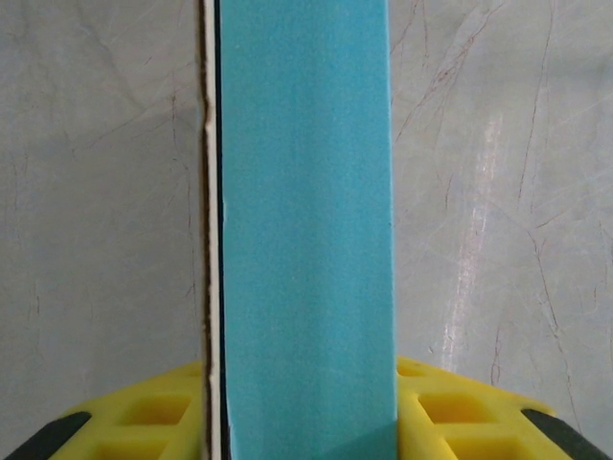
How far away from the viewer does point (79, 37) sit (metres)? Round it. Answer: around 0.19 metres
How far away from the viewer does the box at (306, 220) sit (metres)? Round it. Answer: around 0.06 metres
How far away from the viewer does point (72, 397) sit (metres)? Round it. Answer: around 0.19 metres
